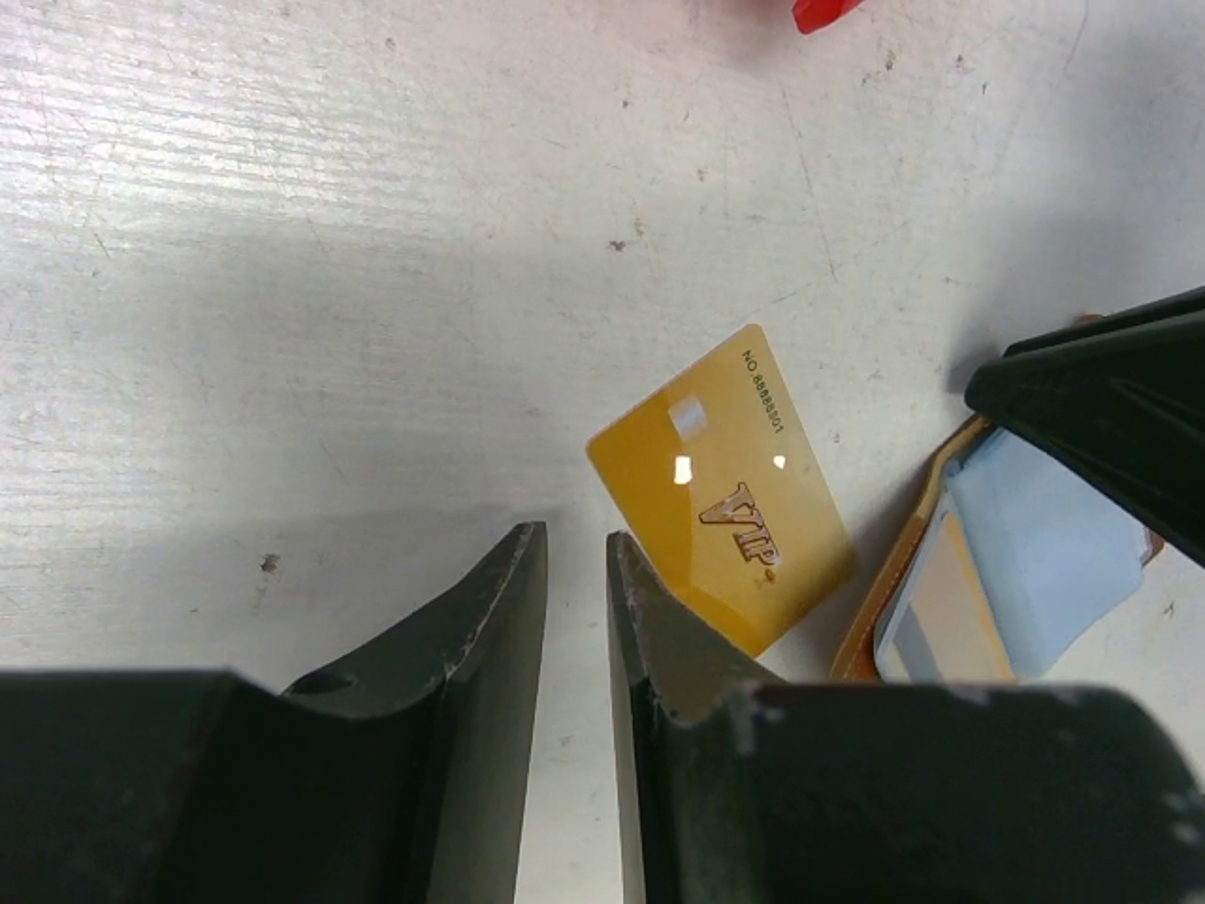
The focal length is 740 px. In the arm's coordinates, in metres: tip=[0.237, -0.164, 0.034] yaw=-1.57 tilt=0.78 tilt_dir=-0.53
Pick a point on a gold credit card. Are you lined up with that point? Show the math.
Gold credit card: at (708, 469)
Where the gripper would land if it went straight down: (534, 515)
Offset right in the image ≈ 0.046 m
Offset up in the image ≈ 0.006 m
Image right, in the arm's axes = (cos(yaw), sin(yaw)) = (cos(-1.57), sin(-1.57)) = (0.001, -1.000)
Image up, in the arm's axes = (-sin(yaw), cos(yaw)) = (1.000, 0.001)
Move = offset right * image right + offset up * image up = 0.046 * (0.001, -1.000) + 0.006 * (1.000, 0.001) = (0.006, -0.046) m
Target = tip + move = (0.237, -0.164) + (0.006, -0.046) = (0.243, -0.210) m
Length of the move = sqrt(0.006^2 + (-0.046)^2) = 0.046 m
Lined up (within 0.02 m)? 0.046 >= 0.02, so no
